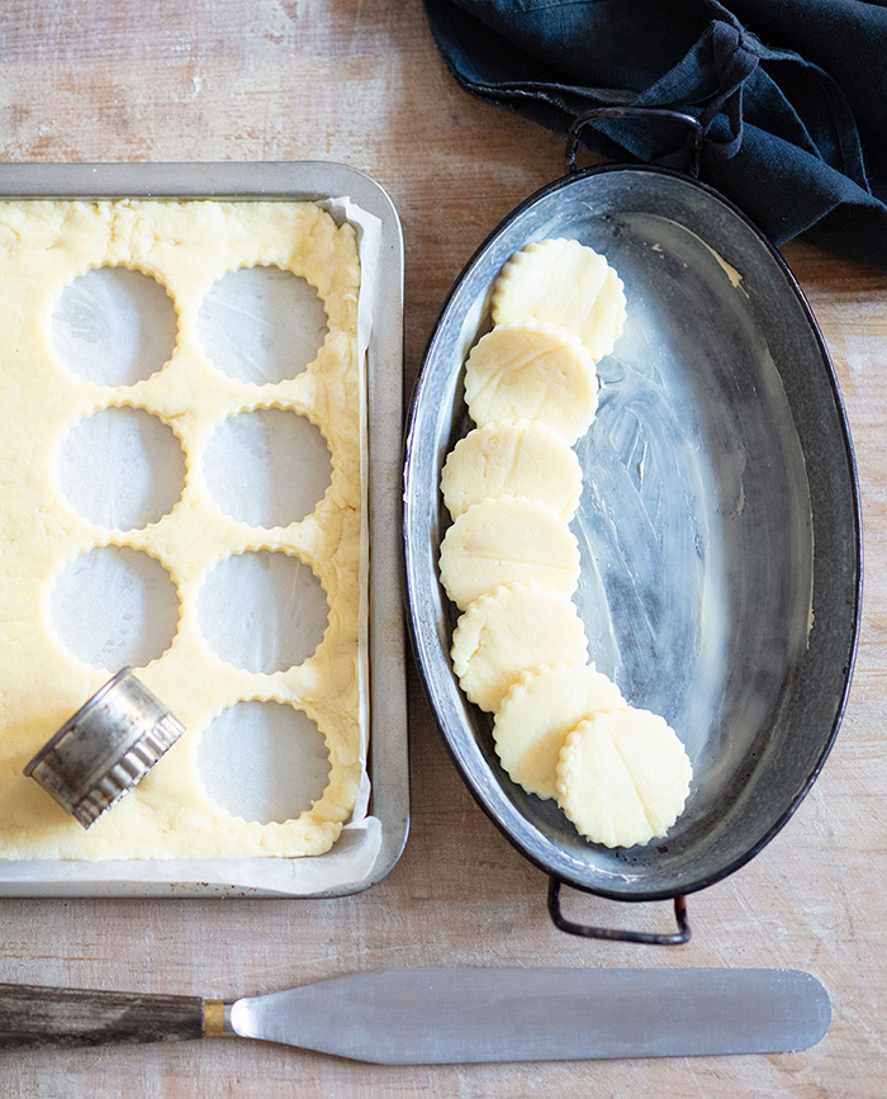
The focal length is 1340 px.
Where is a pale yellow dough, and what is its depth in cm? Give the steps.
Pixel: (622, 777)
Edge pixels: (608, 846), (638, 710)
Size in the image = sqrt((638 - 608)^2 + (846 - 710)^2) = 139 px
True size: about 6.3 cm
Depth = focal length * true size / size in the image = 1340 * 6.3 / 139 = 60.7 cm
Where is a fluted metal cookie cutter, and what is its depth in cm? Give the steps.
Pixel: (105, 748)
Edge pixels: (55, 799), (156, 696)
Size in the image = sqrt((156 - 55)^2 + (799 - 696)^2) = 144 px
True size: about 6.2 cm
Depth = focal length * true size / size in the image = 1340 * 6.2 / 144 = 57.7 cm
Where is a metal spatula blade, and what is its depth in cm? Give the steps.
Pixel: (542, 1015)
Edge pixels: (228, 1015), (826, 1010)
Size in the image = sqrt((826 - 228)^2 + (1015 - 1010)^2) = 598 px
True size: about 27.6 cm
Depth = focal length * true size / size in the image = 1340 * 27.6 / 598 = 61.8 cm
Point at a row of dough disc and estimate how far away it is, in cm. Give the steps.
Pixel: (541, 554)
Edge pixels: (516, 255), (582, 833)
Size in the image = sqrt((582 - 516)^2 + (833 - 255)^2) = 582 px
True size: about 26.9 cm
Depth = focal length * true size / size in the image = 1340 * 26.9 / 582 = 61.9 cm
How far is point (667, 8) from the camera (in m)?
0.663
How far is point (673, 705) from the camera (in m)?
0.641
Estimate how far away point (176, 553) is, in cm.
62.4
